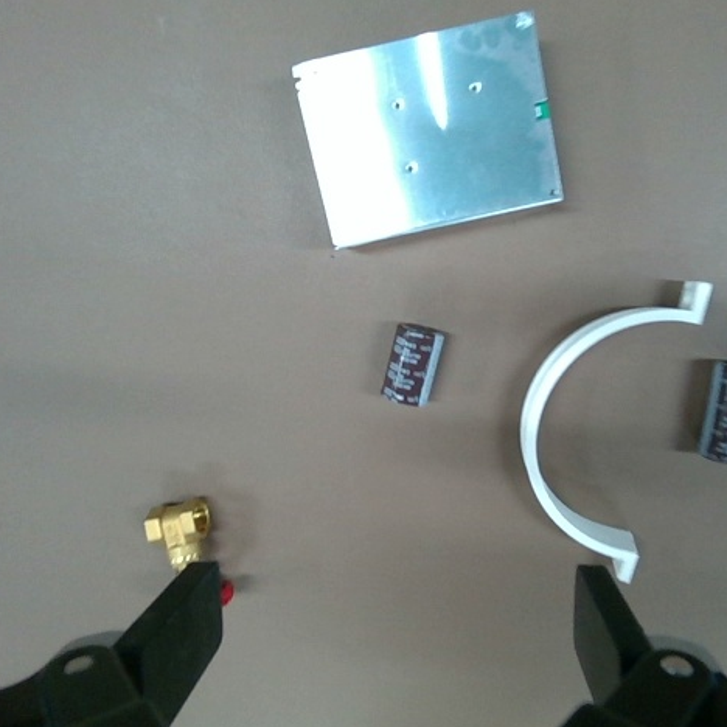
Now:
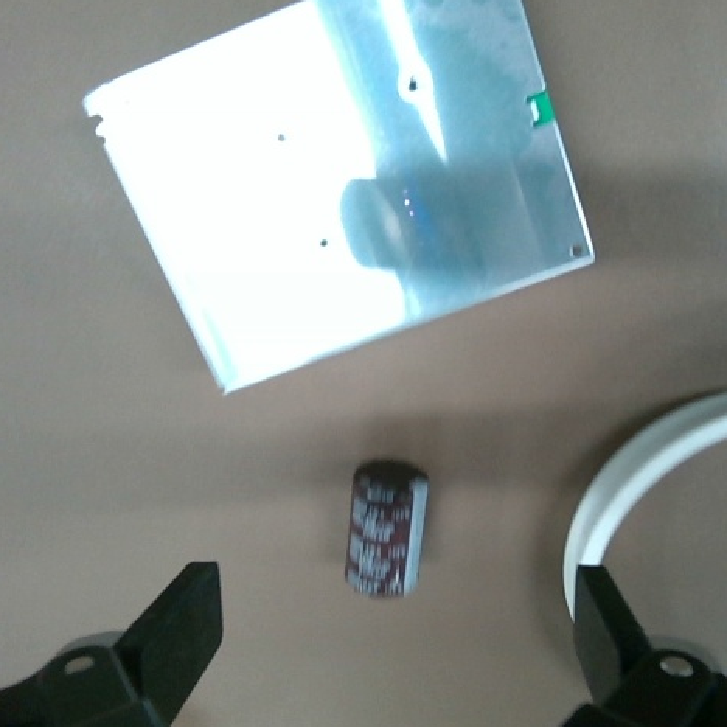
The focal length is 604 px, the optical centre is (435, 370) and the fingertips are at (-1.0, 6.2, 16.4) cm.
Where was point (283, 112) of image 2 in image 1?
[399, 93]
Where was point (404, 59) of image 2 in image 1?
[471, 74]
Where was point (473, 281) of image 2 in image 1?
[491, 202]
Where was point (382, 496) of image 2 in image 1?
[416, 334]
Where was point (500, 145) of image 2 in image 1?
[517, 127]
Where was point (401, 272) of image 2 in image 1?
[451, 191]
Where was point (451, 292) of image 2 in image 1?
[478, 206]
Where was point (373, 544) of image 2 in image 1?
[405, 365]
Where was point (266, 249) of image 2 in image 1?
[375, 168]
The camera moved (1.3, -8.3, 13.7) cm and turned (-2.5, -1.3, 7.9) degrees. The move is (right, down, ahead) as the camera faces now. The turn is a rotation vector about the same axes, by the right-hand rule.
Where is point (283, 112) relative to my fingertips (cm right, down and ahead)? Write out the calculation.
In image 1: (399, 93)
Lens distortion: small
Without the rotation = (399, 93) rotated by (2.5, 1.3, -7.9) degrees = (372, 68)
Parallax in x = 372 − 283 = 89 px
Pixels from centre = 372 − 435 = -63 px
Depth = (focal length × move right − pixels from centre × move ahead) / parallax = (604 × 1.3 − (-63) × 13.7) / 89 = (785.2 − (-863.1)) / 89 = 1648.3 / 89 = 18.5 cm
Right of the camera = (x − centre x) × depth / focal length = (283 − 435) × 18.5 / 604 = -4.7 cm
Down from the camera = (y − centre y) × depth / focal length = (112 − 370) × 18.5 / 604 = -7.9 cm
Offset = (right, down, depth) − fingertips = (-4.7, -7.9, 18.5) − (-1.0, 6.2, 16.4) = (-3.7, -14.1, 2.1) cm
Between the fingers? no
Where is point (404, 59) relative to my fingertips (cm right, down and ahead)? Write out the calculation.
In image 1: (471, 74)
Lens distortion: small
Without the rotation = (471, 74) rotated by (2.5, 1.3, -7.9) degrees = (442, 37)
Parallax in x = 442 − 404 = 38 px
Pixels from centre = 442 − 435 = 7 px
Depth = (focal length × move right − pixels from centre × move ahead) / parallax = (604 × 1.3 − 7 × 13.7) / 38 = (785.2 − 95.9) / 38 = 689.3 / 38 = 18.1 cm
Right of the camera = (x − centre x) × depth / focal length = (404 − 435) × 18.1 / 604 = -0.9 cm
Down from the camera = (y − centre y) × depth / focal length = (59 − 370) × 18.1 / 604 = -9.3 cm
Offset = (right, down, depth) − fingertips = (-0.9, -9.3, 18.1) − (-1.0, 6.2, 16.4) = (0.1, -15.5, 1.7) cm
Between the fingers? no
